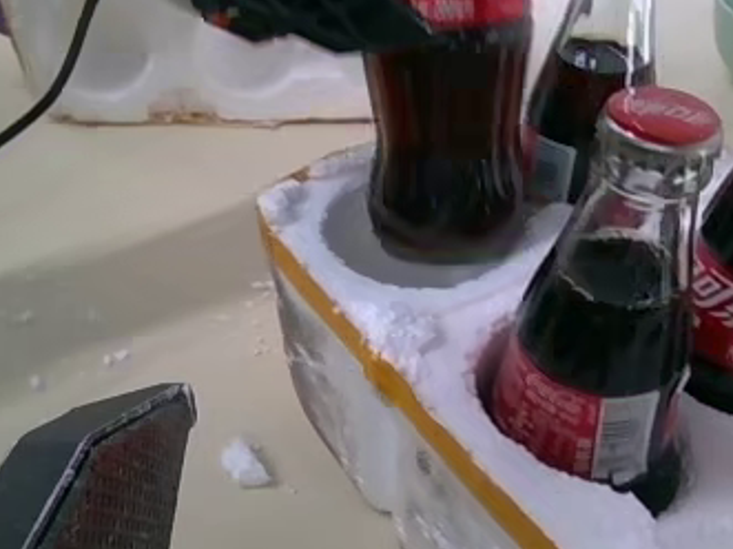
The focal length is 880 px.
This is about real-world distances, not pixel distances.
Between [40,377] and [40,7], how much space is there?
218mm

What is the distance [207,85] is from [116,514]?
1.550 feet

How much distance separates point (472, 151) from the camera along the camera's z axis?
0.292 m

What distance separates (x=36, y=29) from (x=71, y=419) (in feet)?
1.522

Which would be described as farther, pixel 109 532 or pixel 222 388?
pixel 222 388

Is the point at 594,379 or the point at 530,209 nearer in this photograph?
the point at 594,379

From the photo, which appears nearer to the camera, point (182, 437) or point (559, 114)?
point (182, 437)

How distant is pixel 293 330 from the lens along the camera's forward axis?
32.3 centimetres

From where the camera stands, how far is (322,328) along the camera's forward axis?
0.298 meters

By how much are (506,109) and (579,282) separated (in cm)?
8.8

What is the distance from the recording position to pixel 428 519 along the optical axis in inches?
11.10

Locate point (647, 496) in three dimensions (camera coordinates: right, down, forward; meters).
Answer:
(0.082, 0.064, 0.247)

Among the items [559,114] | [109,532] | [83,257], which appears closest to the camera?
[109,532]

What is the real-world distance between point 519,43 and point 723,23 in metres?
0.392

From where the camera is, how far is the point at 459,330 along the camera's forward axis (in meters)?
0.284

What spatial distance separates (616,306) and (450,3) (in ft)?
0.343

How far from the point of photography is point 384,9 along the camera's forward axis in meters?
0.264

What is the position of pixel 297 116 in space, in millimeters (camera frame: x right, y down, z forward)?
(-41, -95, 542)

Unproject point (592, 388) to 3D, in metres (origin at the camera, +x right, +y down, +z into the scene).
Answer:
(0.060, 0.030, 0.229)

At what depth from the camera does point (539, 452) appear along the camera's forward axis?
245mm

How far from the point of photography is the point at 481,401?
26.9 cm

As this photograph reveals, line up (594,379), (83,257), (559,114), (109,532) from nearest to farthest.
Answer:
(109,532) → (594,379) → (559,114) → (83,257)

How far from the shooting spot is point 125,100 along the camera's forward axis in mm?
525
